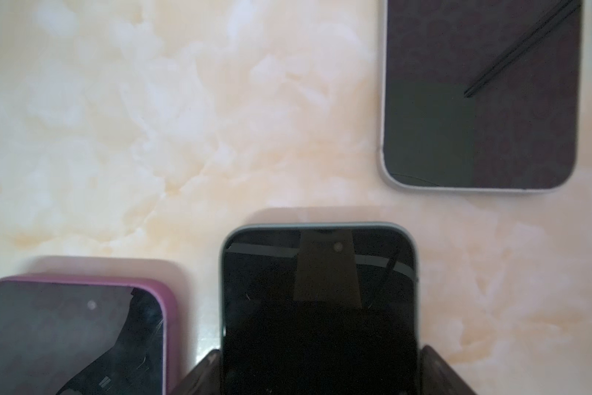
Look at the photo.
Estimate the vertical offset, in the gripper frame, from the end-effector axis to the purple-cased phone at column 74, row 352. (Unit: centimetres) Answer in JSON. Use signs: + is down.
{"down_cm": -1.1}

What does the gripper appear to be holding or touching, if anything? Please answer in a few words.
A phone with a dark screen

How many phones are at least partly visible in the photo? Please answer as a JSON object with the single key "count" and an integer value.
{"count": 3}

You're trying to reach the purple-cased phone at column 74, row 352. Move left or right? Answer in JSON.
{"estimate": "left"}

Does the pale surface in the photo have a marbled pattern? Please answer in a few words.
Yes, it does.

